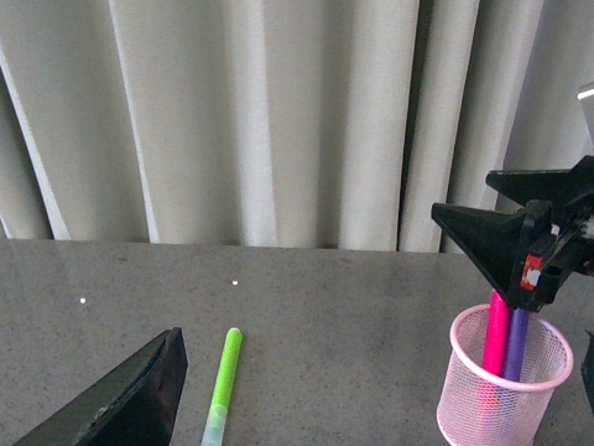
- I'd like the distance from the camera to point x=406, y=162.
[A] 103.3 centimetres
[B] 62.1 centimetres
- B
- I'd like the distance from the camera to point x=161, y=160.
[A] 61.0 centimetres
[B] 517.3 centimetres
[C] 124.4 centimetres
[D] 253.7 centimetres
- A
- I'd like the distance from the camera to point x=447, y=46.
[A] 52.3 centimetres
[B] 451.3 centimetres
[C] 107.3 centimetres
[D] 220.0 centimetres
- A
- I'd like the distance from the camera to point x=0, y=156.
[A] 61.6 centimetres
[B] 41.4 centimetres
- A
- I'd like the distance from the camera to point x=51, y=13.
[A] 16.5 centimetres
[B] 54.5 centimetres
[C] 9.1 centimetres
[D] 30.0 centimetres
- B
